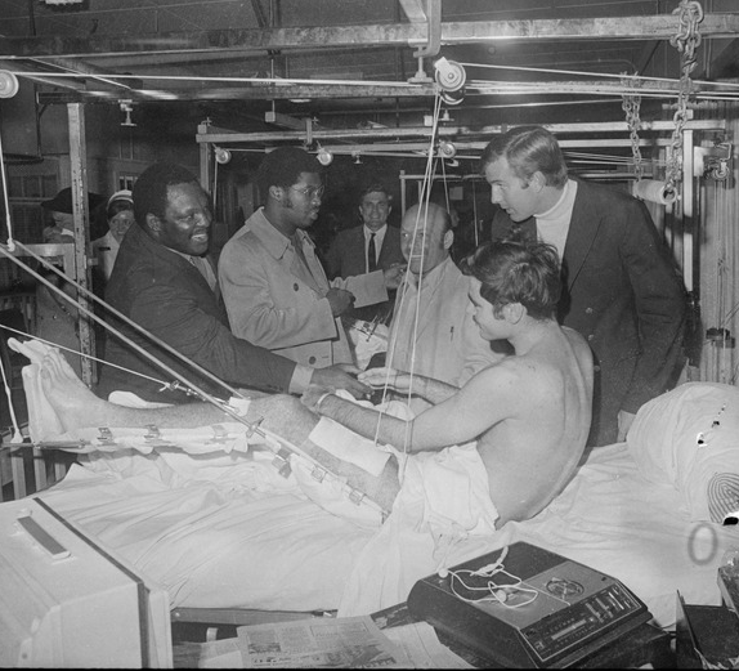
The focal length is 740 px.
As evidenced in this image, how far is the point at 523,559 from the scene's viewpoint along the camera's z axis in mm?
1803

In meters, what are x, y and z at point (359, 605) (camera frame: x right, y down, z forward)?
(-0.02, 0.66, 1.83)

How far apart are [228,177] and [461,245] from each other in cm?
60

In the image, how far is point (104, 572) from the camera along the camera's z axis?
185 cm

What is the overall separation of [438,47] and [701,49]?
0.86 metres

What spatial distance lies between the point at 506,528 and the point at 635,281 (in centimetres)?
70

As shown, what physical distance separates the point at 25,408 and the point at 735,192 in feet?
6.34

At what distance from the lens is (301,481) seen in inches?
74.6

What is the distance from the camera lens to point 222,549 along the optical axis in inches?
73.3

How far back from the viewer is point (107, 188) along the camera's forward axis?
1912mm

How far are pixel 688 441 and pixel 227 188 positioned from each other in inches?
51.4

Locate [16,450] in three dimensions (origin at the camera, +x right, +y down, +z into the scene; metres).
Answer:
(-0.91, 0.30, 1.98)

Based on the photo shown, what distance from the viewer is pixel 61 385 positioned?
1960 mm

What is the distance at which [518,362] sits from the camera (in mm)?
1809

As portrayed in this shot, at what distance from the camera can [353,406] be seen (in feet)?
6.22

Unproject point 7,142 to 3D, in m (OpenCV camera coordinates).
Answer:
(-0.91, -0.48, 1.89)

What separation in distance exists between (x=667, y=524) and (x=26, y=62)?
6.45 ft

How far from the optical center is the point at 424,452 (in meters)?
1.86
